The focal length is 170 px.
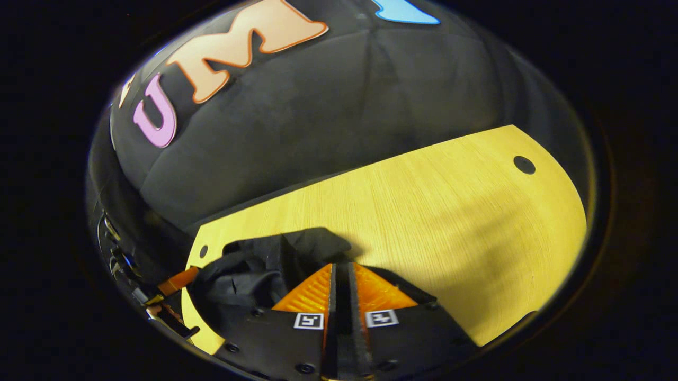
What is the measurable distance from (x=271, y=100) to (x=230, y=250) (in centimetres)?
38.5

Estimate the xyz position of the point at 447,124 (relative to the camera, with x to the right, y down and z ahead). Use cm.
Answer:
(30.2, -25.3, 35.1)

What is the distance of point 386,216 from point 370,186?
0.274 feet

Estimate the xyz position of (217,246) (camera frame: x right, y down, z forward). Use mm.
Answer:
(-308, 116, 371)

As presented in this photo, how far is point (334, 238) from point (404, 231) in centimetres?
9.7

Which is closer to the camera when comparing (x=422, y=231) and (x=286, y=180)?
(x=422, y=231)

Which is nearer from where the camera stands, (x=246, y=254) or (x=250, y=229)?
(x=246, y=254)

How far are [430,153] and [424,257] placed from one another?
0.810 ft

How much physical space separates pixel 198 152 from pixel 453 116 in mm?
728

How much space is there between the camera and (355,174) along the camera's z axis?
1.147 feet

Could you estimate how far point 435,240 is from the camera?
0.195m

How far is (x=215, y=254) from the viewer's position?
1.152 feet

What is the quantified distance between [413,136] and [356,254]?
0.370 m

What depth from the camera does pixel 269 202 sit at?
40.5 centimetres

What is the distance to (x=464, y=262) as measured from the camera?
0.157 m

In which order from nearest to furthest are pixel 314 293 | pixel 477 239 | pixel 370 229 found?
pixel 314 293
pixel 477 239
pixel 370 229

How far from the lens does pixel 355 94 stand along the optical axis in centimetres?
31.8

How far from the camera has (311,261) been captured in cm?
22.6

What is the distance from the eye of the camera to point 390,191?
282mm

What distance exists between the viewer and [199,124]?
309mm

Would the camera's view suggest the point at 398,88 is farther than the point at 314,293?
Yes

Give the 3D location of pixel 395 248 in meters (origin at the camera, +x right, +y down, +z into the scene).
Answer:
(0.079, 0.060, 0.213)

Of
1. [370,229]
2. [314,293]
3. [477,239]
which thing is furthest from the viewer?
[370,229]
